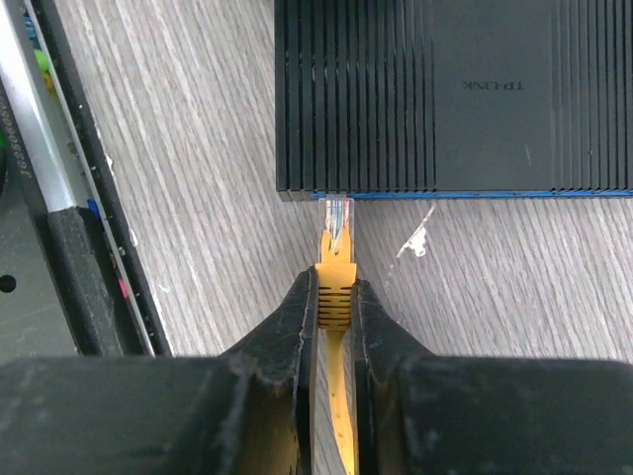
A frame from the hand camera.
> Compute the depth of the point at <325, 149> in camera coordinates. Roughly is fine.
around 13 centimetres
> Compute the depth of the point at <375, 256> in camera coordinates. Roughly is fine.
around 16 centimetres
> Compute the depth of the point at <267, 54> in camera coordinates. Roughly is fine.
around 16 centimetres
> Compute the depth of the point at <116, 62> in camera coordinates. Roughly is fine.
around 16 centimetres
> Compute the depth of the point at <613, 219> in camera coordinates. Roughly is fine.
around 16 centimetres
